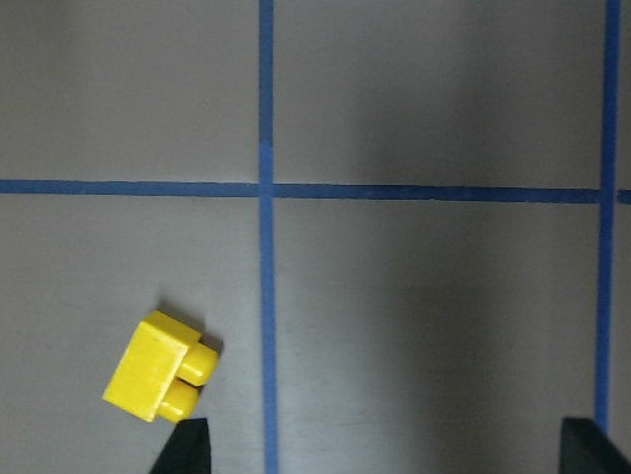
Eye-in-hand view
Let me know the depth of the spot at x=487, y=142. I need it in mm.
395 millimetres.

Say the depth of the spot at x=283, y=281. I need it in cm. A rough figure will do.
42 centimetres.

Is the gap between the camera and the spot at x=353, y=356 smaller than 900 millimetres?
Yes.

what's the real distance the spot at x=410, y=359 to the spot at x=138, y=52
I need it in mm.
291 millimetres.

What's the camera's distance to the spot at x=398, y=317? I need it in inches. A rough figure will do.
16 inches.

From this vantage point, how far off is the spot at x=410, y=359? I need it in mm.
415 millimetres.

